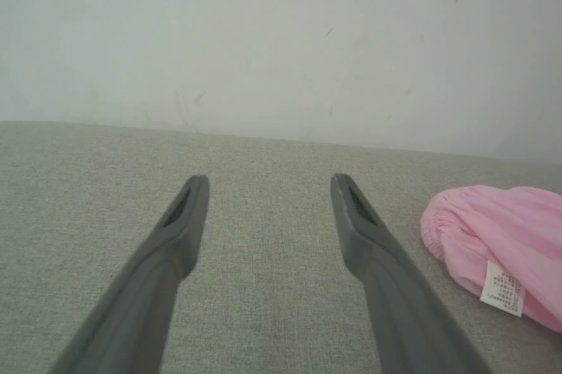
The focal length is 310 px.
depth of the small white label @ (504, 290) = 19.4 centimetres
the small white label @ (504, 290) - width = 2.7 centimetres
